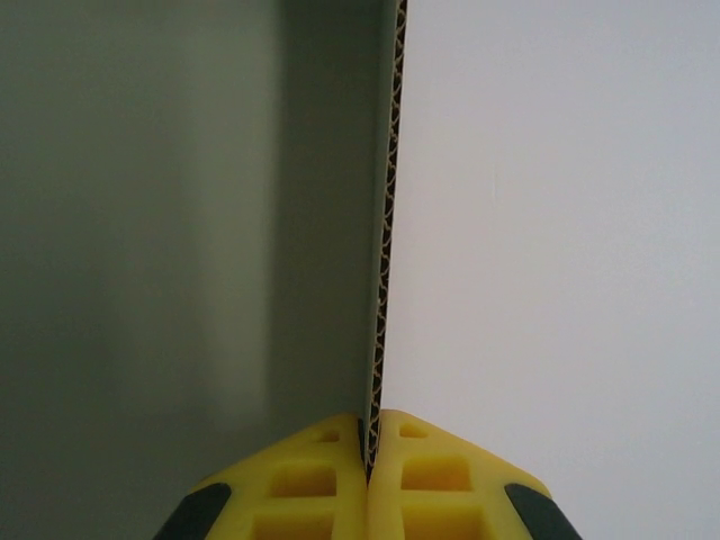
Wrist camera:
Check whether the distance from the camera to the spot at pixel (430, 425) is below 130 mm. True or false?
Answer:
true
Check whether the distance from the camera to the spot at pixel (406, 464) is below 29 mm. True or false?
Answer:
false
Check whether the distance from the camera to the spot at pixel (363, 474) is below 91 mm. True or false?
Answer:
true
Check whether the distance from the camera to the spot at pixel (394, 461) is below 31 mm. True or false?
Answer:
false
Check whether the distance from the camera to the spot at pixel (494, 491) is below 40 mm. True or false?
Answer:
false
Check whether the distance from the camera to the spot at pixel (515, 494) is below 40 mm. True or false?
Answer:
false
